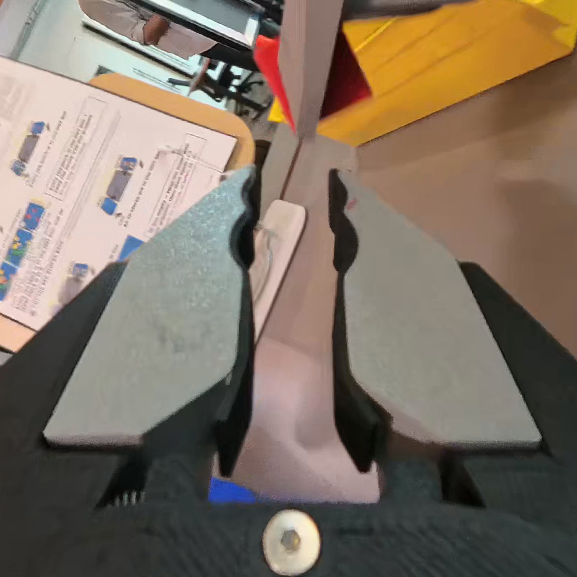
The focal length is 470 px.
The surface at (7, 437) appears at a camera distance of 3 inches.
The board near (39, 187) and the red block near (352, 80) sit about 21 inches from each other.
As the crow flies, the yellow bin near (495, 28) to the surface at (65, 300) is 20 inches.
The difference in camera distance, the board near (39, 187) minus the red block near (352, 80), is 16 inches.
